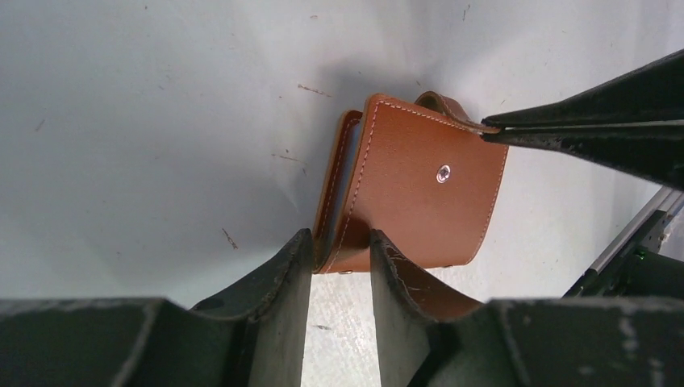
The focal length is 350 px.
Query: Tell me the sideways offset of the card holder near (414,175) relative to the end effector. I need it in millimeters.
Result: 33 mm to the right.
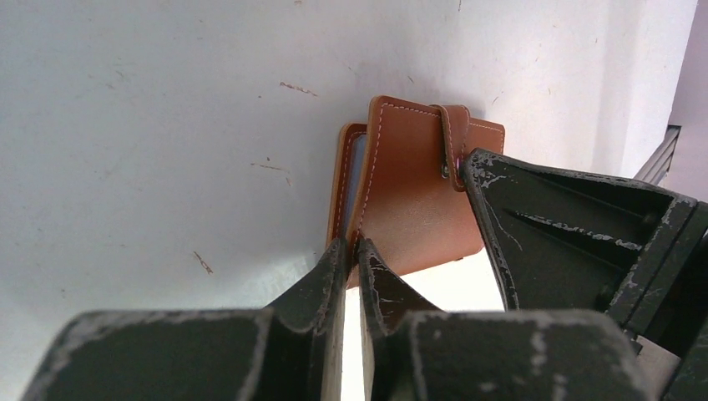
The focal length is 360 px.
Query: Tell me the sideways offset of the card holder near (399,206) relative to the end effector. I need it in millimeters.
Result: 21 mm to the right.
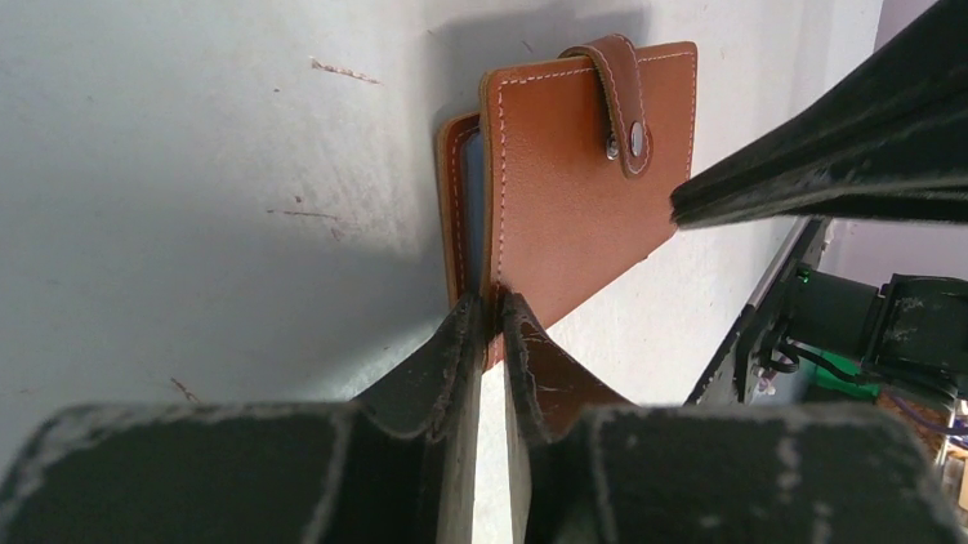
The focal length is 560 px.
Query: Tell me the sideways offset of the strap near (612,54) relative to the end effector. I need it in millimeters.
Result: 33 mm to the right.
